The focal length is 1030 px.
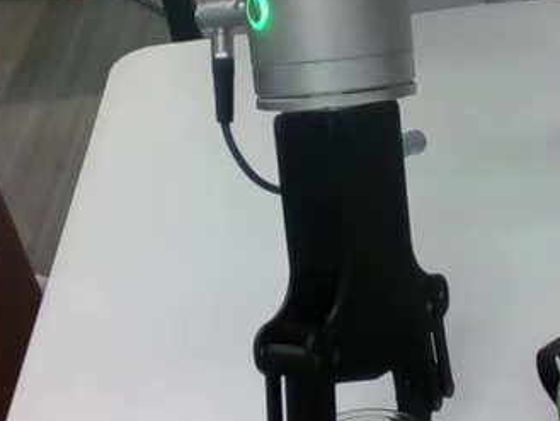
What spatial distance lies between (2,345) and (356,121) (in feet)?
2.04

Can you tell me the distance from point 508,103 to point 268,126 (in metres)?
0.15

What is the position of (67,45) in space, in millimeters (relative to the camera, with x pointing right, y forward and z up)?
(-447, 2206, 348)

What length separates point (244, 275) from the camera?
53.5 centimetres

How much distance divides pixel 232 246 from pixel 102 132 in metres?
0.15

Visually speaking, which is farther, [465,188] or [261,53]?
[465,188]

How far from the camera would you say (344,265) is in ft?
1.11

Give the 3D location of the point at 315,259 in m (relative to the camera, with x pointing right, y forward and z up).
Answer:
(0.012, 0.342, -0.016)

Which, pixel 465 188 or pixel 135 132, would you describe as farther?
pixel 135 132

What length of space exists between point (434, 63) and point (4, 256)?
481 millimetres

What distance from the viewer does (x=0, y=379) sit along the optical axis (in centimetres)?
84.0

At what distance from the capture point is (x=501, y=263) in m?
0.51

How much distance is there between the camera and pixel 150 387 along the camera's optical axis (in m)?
0.49

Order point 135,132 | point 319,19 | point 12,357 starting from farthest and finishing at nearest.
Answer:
point 12,357 > point 135,132 > point 319,19

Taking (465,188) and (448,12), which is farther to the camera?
(448,12)

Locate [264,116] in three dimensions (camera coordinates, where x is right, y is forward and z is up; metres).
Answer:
(-0.010, 0.641, 0.058)

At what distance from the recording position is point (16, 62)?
218.3cm

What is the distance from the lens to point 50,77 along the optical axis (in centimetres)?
211.9

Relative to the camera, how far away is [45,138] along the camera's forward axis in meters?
1.95

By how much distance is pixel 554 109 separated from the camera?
0.60m

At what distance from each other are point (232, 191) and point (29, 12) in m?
1.88

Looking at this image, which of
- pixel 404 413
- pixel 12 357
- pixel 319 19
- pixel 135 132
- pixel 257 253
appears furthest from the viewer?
pixel 12 357

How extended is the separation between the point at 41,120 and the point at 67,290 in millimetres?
1506
